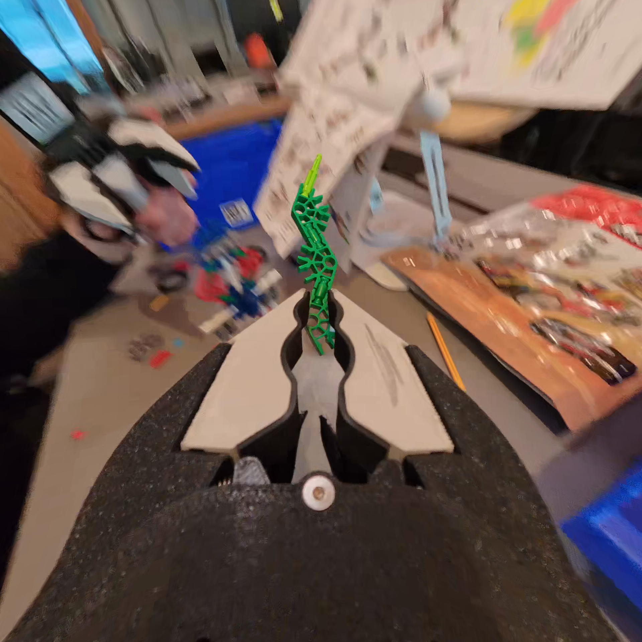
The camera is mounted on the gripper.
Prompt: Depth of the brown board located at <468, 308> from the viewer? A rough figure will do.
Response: 25 centimetres

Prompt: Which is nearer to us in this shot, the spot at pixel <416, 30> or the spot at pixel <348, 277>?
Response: the spot at pixel <416, 30>

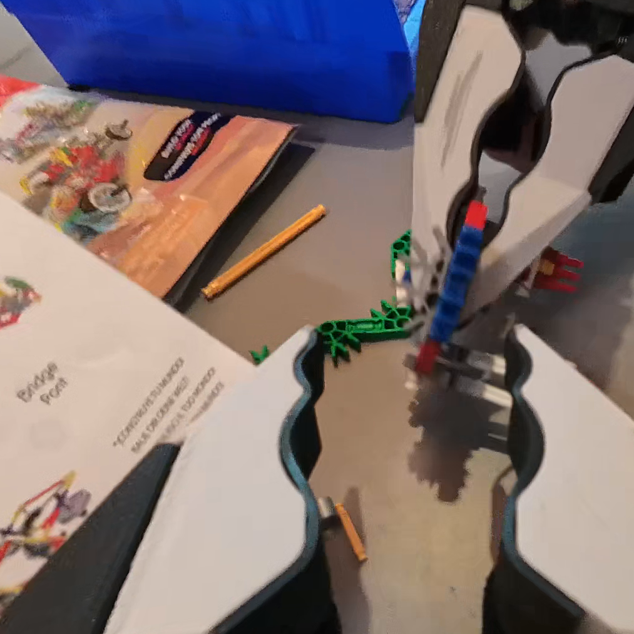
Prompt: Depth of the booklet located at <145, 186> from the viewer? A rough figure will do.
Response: 34 centimetres

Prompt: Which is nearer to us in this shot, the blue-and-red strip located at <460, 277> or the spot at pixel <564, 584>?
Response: the spot at pixel <564, 584>

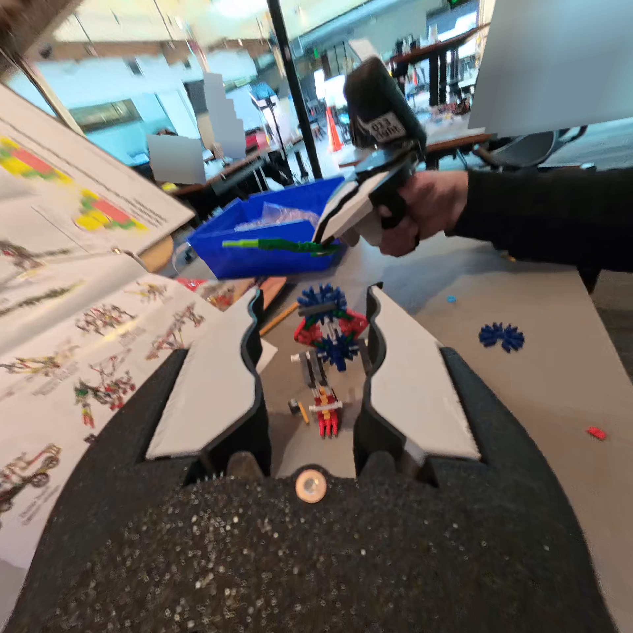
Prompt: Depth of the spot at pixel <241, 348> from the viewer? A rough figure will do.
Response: 9 centimetres

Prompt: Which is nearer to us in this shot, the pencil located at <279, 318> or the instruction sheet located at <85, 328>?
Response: the instruction sheet

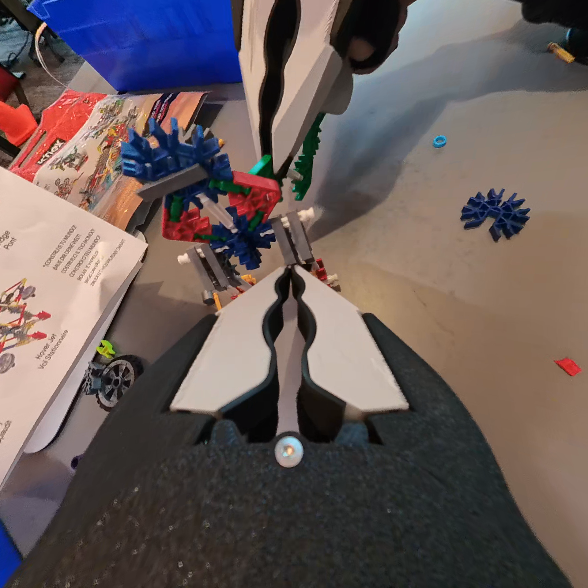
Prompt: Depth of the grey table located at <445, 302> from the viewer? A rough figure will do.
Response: 17 centimetres

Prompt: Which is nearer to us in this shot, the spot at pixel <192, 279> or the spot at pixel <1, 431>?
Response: the spot at pixel <1, 431>

